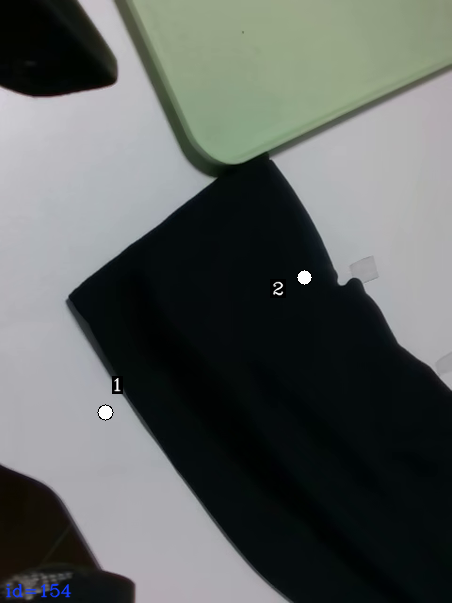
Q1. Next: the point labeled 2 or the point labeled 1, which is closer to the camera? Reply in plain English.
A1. The point labeled 1 is closer.

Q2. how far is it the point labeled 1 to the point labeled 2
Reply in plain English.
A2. Straight line: 0.173 meters.

